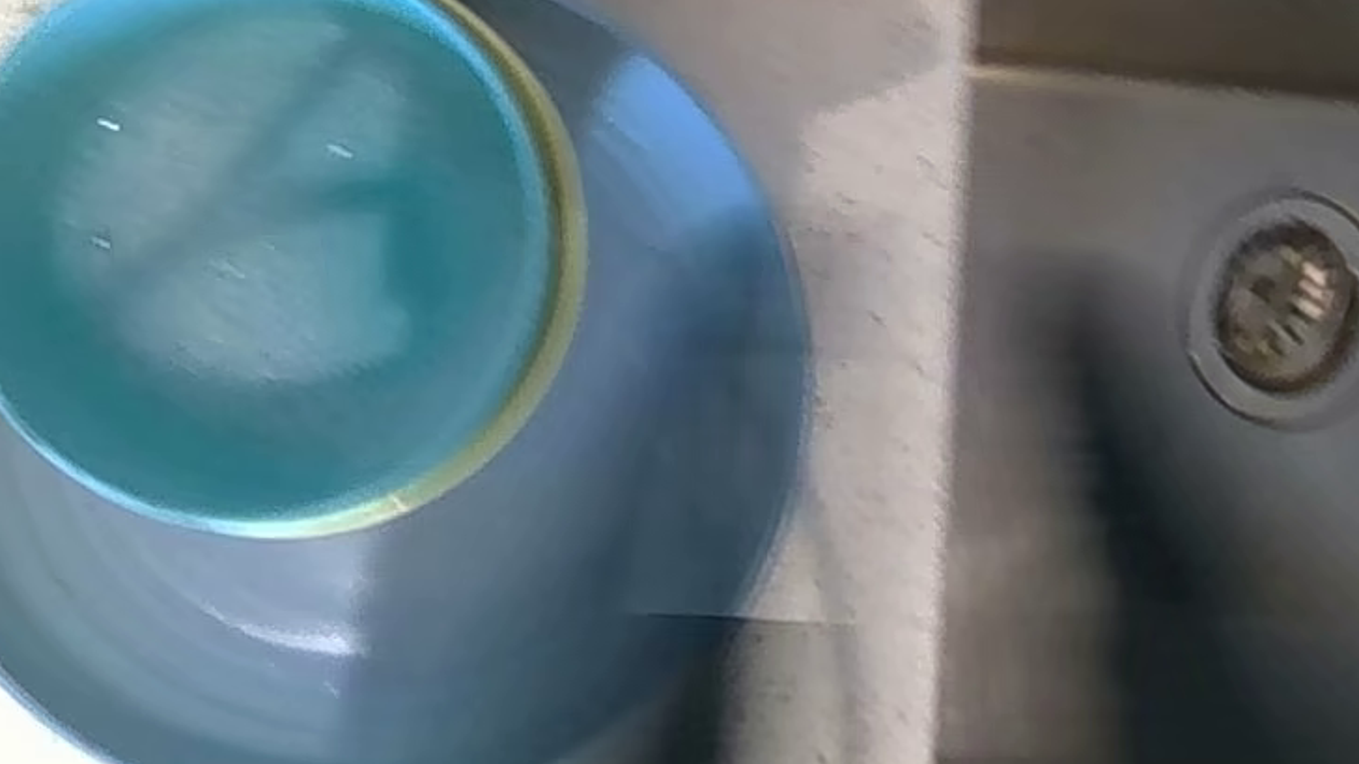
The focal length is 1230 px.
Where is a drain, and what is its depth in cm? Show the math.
Location: (1290, 307)
Opposite edges: (1252, 418), (1328, 203)
Apparent size = √((1328 − 1252)² + (418 − 203)²) = 228 px
True size ≈ 11.6 cm
Depth = focal length × true size / apparent size = 1230 × 11.6 / 228 = 62.6 cm
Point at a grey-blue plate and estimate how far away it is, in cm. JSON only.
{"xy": [353, 675], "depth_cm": 29.6}
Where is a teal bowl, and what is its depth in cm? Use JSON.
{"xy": [378, 208], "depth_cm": 26.1}
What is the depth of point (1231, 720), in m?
0.622
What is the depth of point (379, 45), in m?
0.250
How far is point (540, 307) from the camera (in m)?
0.248
